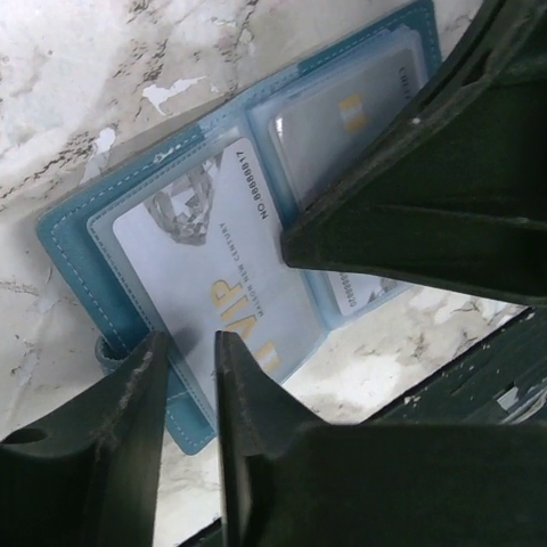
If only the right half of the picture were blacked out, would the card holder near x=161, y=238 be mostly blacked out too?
no
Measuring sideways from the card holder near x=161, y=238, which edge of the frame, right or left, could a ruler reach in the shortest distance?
left
